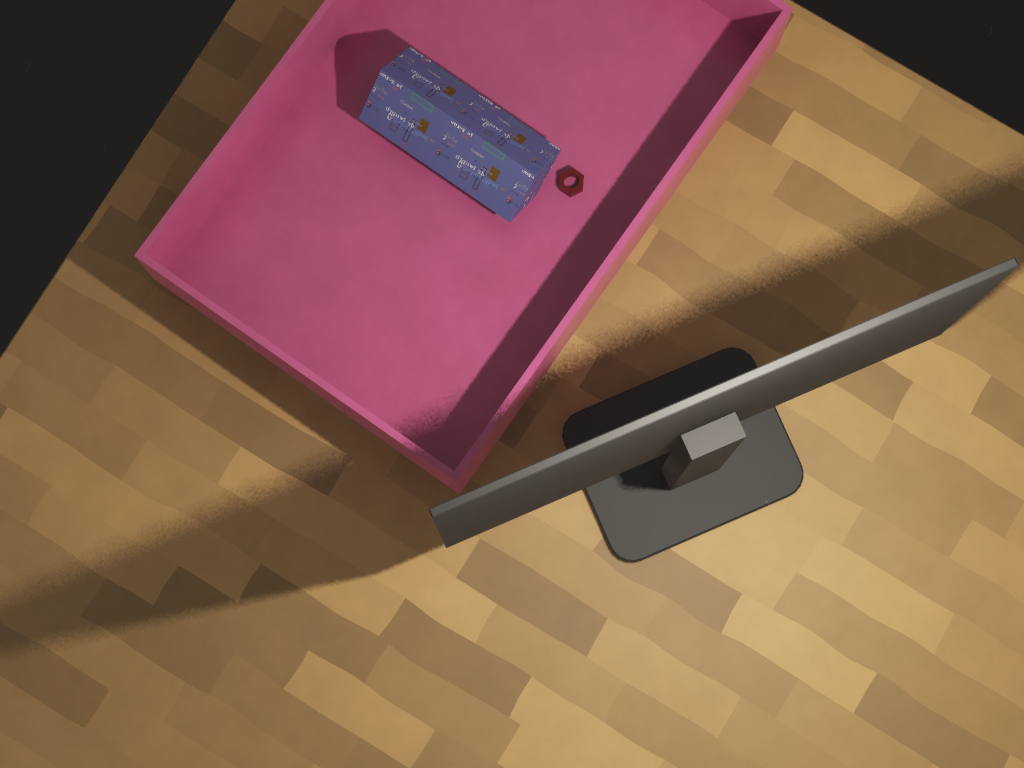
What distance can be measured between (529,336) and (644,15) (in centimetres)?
37.7

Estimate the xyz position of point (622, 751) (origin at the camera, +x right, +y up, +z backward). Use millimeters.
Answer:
(114, -379, -2147)

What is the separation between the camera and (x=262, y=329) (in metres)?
2.213

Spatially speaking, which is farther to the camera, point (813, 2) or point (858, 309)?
point (813, 2)

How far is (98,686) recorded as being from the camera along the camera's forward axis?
2159 millimetres

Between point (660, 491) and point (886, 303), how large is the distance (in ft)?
1.040

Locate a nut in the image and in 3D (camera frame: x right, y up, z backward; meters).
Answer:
[571,174], at (0.064, 0.224, -2.229)

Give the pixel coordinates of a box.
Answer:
[458,133]

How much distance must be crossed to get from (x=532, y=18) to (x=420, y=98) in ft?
0.624

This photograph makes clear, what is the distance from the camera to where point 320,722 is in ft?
7.062

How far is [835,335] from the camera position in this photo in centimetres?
173.3

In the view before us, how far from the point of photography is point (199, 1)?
3038 millimetres

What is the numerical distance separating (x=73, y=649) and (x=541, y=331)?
592 millimetres

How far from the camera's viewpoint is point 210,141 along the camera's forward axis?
2248mm

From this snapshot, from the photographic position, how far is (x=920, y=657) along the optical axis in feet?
7.089

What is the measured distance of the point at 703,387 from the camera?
2195mm

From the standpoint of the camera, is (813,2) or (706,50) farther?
(813,2)

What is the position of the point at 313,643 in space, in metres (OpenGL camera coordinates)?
(-0.207, -0.270, -2.165)
